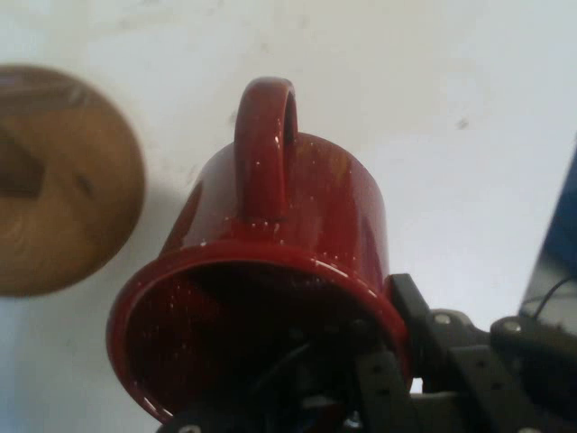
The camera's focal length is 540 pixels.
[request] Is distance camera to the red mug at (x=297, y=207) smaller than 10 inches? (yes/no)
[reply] yes
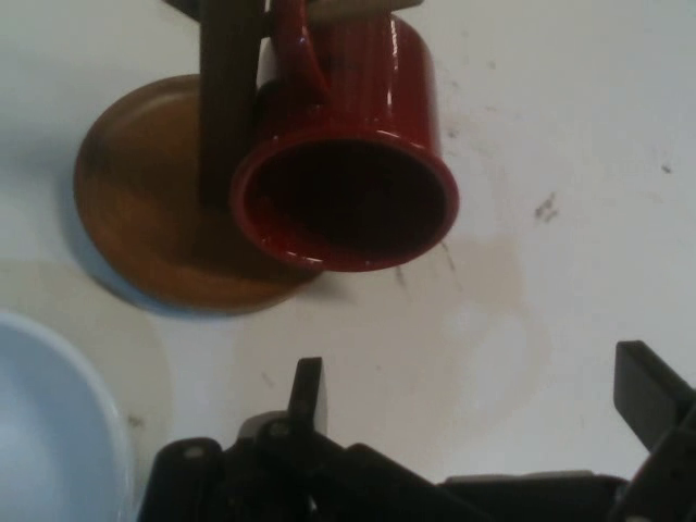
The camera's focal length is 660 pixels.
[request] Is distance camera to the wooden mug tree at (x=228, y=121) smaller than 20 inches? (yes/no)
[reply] yes
